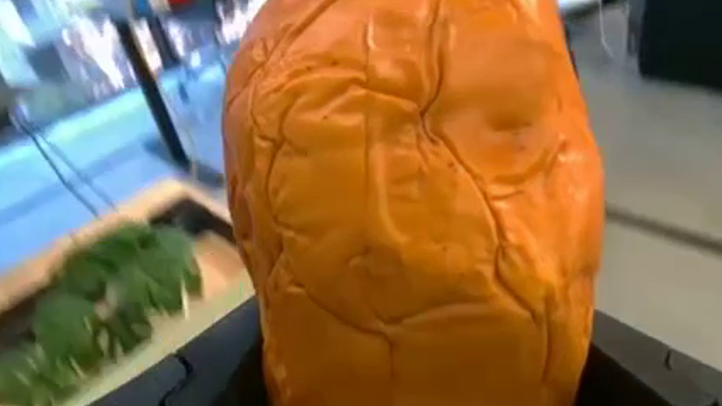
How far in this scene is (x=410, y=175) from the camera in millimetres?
65

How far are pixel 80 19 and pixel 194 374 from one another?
3802 millimetres

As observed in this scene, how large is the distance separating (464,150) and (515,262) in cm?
1.5

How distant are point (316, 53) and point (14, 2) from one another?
370.8 centimetres

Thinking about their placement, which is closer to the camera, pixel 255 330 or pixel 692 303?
pixel 255 330

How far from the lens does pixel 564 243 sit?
6.8cm

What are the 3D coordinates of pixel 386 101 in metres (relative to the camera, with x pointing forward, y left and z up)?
(0.066, -0.003, 0.012)

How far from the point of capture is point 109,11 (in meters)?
2.307

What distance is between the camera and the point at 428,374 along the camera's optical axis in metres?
0.068

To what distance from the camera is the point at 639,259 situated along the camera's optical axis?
1.644 metres

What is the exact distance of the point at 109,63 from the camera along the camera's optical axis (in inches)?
136.63

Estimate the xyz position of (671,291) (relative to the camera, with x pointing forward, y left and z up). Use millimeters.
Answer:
(1523, -868, -247)

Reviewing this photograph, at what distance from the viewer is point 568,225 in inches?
2.69

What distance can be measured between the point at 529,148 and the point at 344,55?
0.025 m

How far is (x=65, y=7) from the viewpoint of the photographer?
3.219 m

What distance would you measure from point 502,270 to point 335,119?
0.088 feet

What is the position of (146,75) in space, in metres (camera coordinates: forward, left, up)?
(2.474, 0.966, 0.575)

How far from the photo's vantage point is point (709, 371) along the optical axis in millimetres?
68

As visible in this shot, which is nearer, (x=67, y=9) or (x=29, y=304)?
(x=29, y=304)

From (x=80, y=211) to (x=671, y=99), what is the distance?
2.683m

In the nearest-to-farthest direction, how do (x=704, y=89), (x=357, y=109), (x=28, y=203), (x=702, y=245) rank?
(x=357, y=109) < (x=702, y=245) < (x=704, y=89) < (x=28, y=203)

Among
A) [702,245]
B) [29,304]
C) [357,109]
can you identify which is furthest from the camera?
[702,245]

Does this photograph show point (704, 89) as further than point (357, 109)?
Yes
